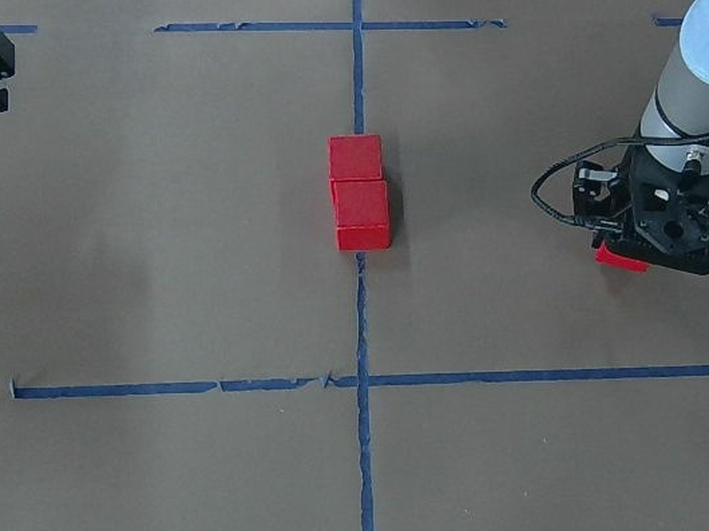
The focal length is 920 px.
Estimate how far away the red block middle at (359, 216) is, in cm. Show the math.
Opposite edges: (359, 181), (359, 250)
Actual size ≈ 6.5 cm
Apparent size = 250 - 181 = 69 px
Distance = focal length × actual size / apparent size = 920 × 6.5 / 69 = 86.7 cm
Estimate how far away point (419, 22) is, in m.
1.007
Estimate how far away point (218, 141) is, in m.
0.930
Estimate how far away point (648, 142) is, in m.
0.688
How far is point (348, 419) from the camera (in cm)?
81.9
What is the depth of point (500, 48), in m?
0.996
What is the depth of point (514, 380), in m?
0.840
